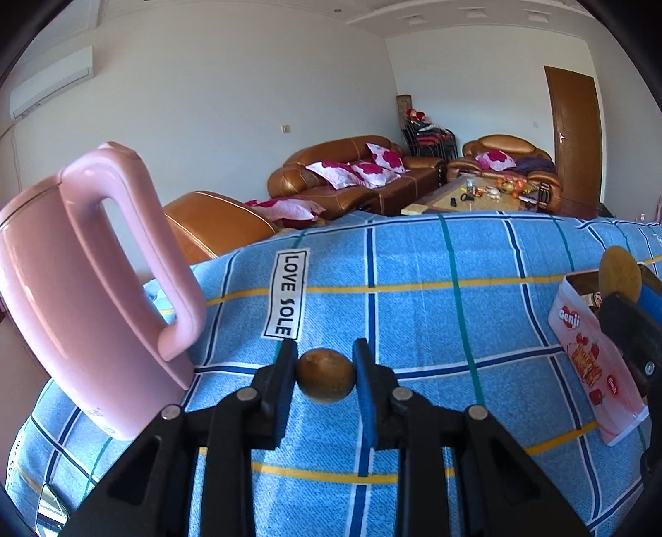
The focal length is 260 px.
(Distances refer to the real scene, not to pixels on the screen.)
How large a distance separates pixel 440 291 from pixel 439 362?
0.218 ft

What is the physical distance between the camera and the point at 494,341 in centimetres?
17.1

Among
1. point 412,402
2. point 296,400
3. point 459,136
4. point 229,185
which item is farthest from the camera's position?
point 459,136

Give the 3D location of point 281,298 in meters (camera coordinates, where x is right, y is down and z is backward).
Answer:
(-0.040, 0.015, -0.239)

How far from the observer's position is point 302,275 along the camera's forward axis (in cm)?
24.5

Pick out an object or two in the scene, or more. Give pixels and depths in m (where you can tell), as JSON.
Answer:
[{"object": "box", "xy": [579, 343]}, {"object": "small brown round fruit", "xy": [325, 375], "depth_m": 0.101}, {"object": "pink kettle", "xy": [83, 289]}, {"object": "blue checked cloth", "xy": [414, 331], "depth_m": 0.199}]

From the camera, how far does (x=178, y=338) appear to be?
169 mm

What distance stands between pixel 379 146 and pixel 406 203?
3.346 ft

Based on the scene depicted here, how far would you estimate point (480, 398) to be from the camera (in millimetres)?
138

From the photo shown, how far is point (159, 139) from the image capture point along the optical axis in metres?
1.46

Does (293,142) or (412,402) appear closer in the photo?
(412,402)

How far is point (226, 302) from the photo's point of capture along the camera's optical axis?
254mm

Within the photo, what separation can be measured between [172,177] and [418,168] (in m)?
2.68

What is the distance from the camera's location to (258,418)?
7.1 centimetres

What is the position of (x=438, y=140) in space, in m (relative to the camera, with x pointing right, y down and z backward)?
(1.637, -2.034, -2.932)

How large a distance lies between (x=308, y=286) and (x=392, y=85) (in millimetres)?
4562

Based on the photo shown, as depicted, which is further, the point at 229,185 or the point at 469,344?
the point at 229,185

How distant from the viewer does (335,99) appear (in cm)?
254.0
